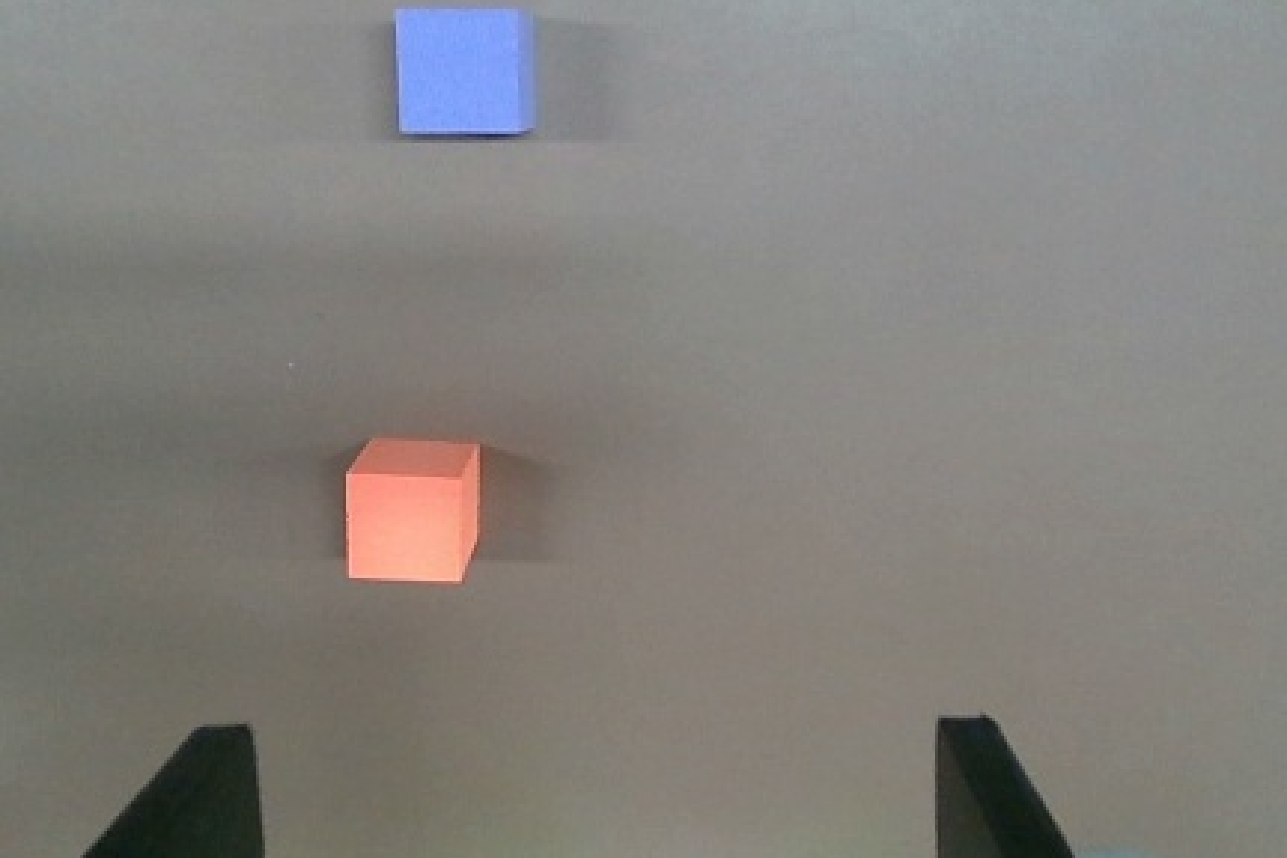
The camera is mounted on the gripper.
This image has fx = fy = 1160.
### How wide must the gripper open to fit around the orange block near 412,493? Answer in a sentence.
My estimate is 0.067 m.

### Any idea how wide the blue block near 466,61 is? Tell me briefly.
About 0.065 m.

